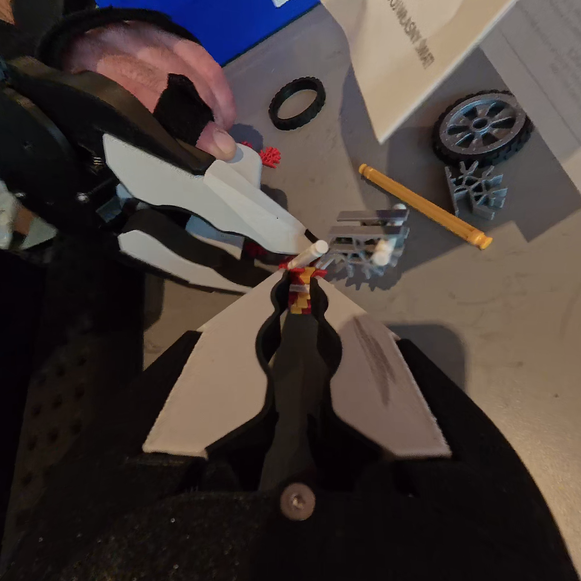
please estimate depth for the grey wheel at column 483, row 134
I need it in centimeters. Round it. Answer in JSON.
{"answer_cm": 16}
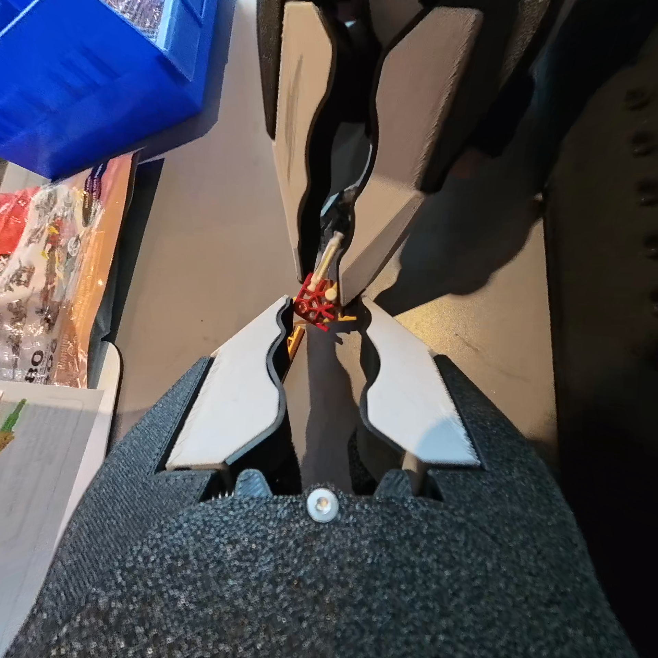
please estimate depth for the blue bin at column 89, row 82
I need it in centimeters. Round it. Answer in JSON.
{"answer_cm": 23}
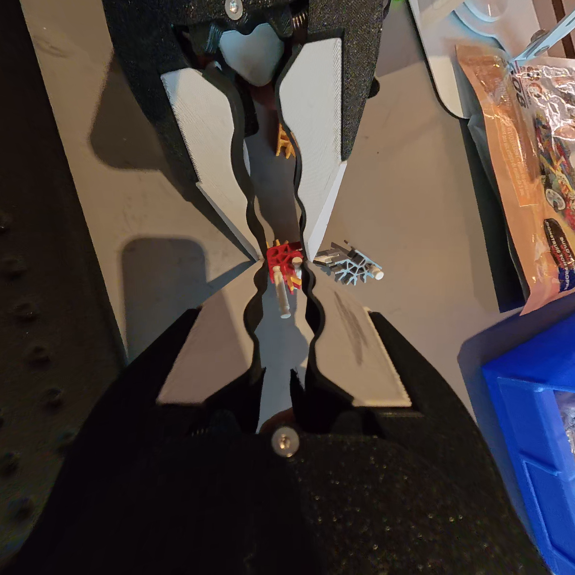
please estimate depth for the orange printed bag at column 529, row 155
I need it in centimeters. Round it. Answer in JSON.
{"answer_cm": 22}
